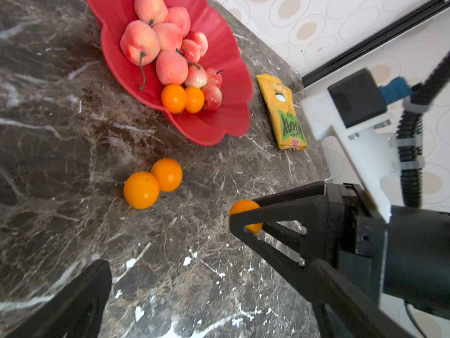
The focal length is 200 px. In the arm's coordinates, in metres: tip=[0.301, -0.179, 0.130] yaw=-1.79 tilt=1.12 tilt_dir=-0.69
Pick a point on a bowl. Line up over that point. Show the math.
Bowl: pixel (214, 131)
Going straight down, the gripper lands at: (112, 268)
Error right in the picture ≈ 0.081 m
Error up in the picture ≈ 0.143 m
Picture right, in the arm's axes = (cos(yaw), sin(yaw)) = (cos(-1.79), sin(-1.79)) = (-0.217, -0.976)
Picture up, in the arm's axes = (-sin(yaw), cos(yaw)) = (0.976, -0.217)
Move = error right · picture right + error up · picture up = 0.081 · (-0.217, -0.976) + 0.143 · (0.976, -0.217) = (0.122, -0.110) m
Target = tip + move = (0.301, -0.179) + (0.122, -0.110) = (0.423, -0.289) m
Length of the move = √(0.122² + (-0.110)²) = 0.164 m
Lined up to begin with (within 0.02 m)? 0.164 ≥ 0.02, so no
